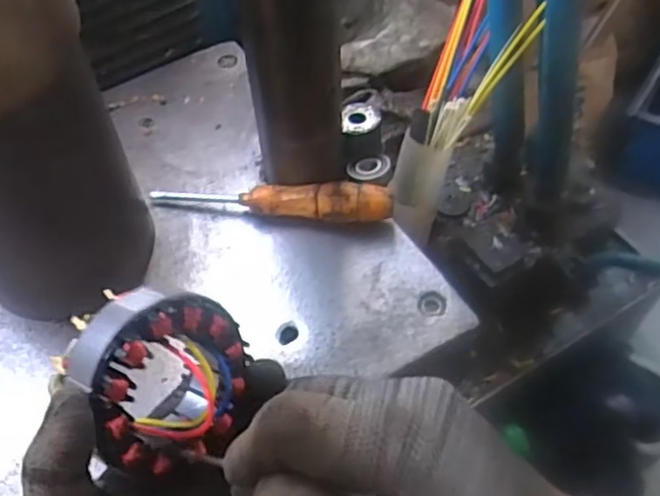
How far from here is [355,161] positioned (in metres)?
0.527

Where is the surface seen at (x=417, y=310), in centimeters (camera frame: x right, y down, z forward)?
(6.1, 4.4, 46.1)

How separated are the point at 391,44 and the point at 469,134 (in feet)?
0.397

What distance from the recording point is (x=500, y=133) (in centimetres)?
57.8

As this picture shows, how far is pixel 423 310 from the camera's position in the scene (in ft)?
1.512

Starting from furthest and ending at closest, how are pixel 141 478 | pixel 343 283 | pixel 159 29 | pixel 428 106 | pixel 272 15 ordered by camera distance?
1. pixel 159 29
2. pixel 428 106
3. pixel 343 283
4. pixel 272 15
5. pixel 141 478

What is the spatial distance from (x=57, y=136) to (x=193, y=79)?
263mm

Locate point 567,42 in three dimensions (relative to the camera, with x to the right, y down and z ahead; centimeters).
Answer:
(16.3, -14.1, 46.7)

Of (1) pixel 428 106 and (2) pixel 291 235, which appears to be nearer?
(2) pixel 291 235

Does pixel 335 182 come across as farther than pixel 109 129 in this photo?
Yes

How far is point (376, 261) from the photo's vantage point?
484mm

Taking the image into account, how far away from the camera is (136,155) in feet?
1.798

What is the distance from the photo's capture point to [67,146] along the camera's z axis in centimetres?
37.6

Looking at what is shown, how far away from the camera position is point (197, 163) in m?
0.546

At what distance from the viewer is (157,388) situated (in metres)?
0.365

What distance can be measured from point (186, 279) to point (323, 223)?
113 mm

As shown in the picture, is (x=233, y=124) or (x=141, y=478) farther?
(x=233, y=124)

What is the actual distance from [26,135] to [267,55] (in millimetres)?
159

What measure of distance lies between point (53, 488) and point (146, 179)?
0.325 meters

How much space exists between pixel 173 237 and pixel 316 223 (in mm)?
110

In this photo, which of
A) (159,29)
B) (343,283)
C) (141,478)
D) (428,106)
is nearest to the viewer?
(141,478)

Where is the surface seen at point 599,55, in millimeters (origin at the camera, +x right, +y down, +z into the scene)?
(386, -274, 972)

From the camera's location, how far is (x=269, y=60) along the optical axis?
42.7 cm
